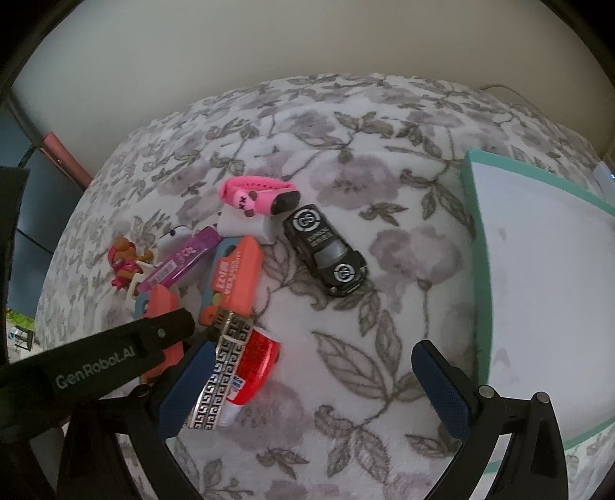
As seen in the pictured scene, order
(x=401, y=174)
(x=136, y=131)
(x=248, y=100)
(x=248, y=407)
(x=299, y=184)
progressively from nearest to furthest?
1. (x=248, y=407)
2. (x=401, y=174)
3. (x=299, y=184)
4. (x=248, y=100)
5. (x=136, y=131)

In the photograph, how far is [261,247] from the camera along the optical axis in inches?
7.34

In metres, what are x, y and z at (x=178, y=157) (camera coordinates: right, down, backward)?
(-0.208, -0.177, -0.295)

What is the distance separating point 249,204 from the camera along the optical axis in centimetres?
15.0

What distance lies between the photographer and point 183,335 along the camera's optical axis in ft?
0.409

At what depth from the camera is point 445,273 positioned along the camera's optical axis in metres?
0.145

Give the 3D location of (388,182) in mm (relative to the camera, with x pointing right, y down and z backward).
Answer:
(64, -75, -183)

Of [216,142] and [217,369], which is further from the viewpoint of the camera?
[216,142]

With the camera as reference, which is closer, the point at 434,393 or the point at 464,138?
the point at 434,393

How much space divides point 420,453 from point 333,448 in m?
0.056

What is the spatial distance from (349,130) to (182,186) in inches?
8.18

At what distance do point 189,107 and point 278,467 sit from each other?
64.2cm

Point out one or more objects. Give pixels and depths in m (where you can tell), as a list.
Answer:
- teal-rimmed white tray [538,275]
- black car [326,250]: 0.146 m
- red-and-patterned lighter [234,373]: 0.129 m

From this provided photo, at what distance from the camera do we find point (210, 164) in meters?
0.246

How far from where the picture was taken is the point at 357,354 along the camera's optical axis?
139mm

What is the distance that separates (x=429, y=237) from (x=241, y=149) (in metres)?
0.218

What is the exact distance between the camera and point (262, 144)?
234 mm

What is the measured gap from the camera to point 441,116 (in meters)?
0.208
